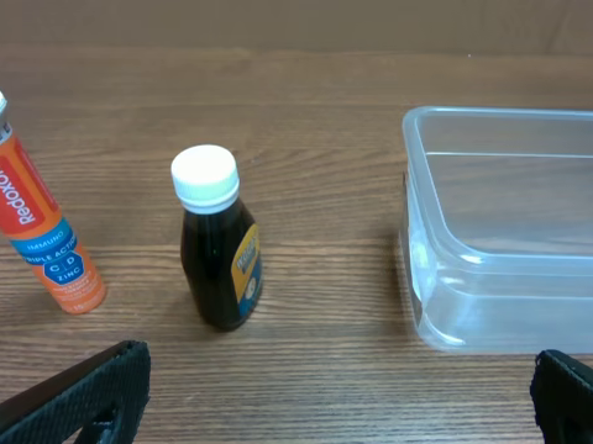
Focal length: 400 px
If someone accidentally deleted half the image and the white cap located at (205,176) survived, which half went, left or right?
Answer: Right.
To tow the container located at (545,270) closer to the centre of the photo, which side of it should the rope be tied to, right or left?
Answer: Left.
